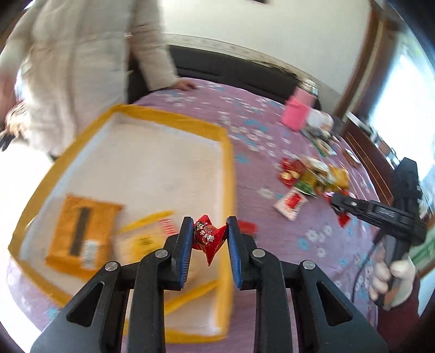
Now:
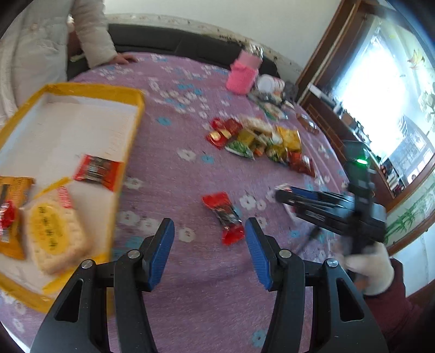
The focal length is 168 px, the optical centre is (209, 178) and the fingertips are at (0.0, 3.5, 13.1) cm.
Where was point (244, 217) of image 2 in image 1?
[311, 248]
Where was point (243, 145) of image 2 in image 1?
[308, 186]
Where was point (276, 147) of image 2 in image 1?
[331, 186]
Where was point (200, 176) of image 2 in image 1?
[279, 214]
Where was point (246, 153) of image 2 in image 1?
[310, 192]
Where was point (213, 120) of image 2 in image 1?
[282, 161]
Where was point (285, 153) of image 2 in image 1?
[337, 191]
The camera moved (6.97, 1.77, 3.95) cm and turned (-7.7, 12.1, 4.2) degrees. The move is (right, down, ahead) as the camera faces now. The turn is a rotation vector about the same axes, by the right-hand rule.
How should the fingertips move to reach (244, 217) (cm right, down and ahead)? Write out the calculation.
Same point in image 1: (311, 248)
Lens distortion: too large to triangulate
Estimated depth ≈ 21.0 cm
Right of the camera ≈ 4.6 cm
Down from the camera ≈ 5.1 cm
From the fingertips = (right, down, depth) - fingertips = (4.6, 5.1, 21.0) - (0.0, 3.5, 13.1) = (4.6, 1.6, 7.9) cm
If I closed now, would that point be between the fingertips? no
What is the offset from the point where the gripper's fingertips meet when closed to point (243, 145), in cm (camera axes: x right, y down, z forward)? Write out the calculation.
Same point in image 1: (308, 186)
Lens distortion: too large to triangulate
Estimated depth ≈ 27.4 cm
Right of the camera ≈ 5.7 cm
Down from the camera ≈ -5.4 cm
From the fingertips = (right, down, depth) - fingertips = (5.7, -5.4, 27.4) - (0.0, 3.5, 13.1) = (5.7, -8.9, 14.3) cm
If I closed now, would that point be between the fingertips? no
